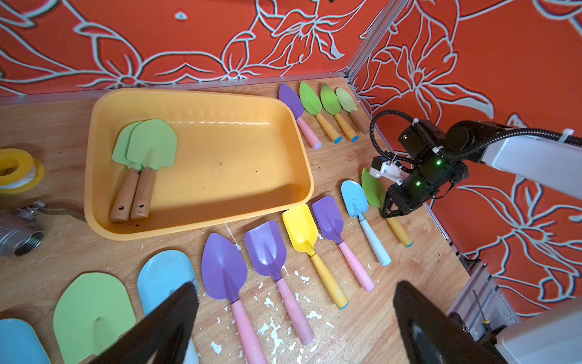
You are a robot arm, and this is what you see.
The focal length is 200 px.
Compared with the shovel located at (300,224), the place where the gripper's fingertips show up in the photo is lower.
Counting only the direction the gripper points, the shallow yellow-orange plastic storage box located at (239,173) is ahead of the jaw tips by 0.333 metres.
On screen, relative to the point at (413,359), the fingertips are higher.
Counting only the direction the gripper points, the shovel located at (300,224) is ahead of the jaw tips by 0.281 metres.
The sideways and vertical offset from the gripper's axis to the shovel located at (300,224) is 0.013 metres right and 0.194 metres down.
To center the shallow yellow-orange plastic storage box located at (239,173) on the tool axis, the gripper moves 0.118 metres left and 0.107 metres down.
